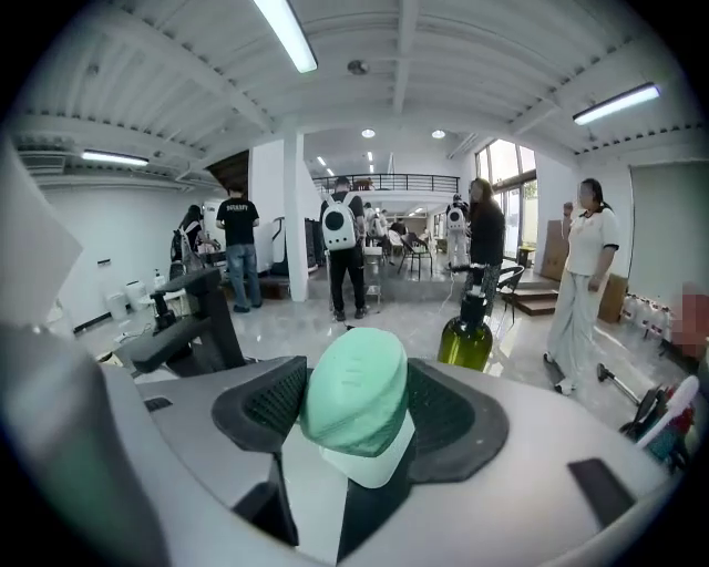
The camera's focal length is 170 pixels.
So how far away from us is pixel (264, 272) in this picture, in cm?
287.9
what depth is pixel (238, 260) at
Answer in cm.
200.9
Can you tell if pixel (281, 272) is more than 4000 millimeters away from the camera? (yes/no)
No.
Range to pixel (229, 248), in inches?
75.4
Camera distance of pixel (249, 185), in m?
2.412
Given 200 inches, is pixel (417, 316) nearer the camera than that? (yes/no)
Yes.
